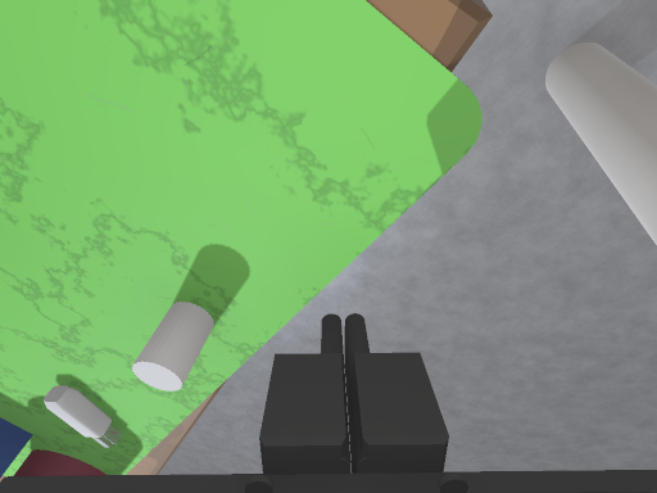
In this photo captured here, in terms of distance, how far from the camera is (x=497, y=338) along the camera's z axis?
104.8 centimetres

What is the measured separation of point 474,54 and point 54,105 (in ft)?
2.186

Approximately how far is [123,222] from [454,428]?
1.525 metres

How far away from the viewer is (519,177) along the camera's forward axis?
2.446 feet

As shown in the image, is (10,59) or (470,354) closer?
(10,59)

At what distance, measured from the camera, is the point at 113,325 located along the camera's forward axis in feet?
0.569

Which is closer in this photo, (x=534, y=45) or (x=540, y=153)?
(x=534, y=45)

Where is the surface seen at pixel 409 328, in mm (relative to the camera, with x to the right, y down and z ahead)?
(231, 231, 1090)

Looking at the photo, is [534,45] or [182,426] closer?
[182,426]

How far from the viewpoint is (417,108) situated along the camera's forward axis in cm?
8.7

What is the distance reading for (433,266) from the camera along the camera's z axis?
3.048ft

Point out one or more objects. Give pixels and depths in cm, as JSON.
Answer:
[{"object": "cap", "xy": [173, 347], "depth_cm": 13.7}, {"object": "plug", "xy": [81, 415], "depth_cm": 22.7}]

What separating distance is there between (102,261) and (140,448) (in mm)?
197

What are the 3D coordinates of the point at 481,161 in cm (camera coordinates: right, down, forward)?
(29.4, -16.4, 73.8)

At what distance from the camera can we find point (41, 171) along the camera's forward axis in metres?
0.121

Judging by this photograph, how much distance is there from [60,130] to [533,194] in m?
0.814

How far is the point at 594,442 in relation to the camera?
128.3 centimetres

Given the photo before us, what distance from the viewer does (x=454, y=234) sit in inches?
33.76
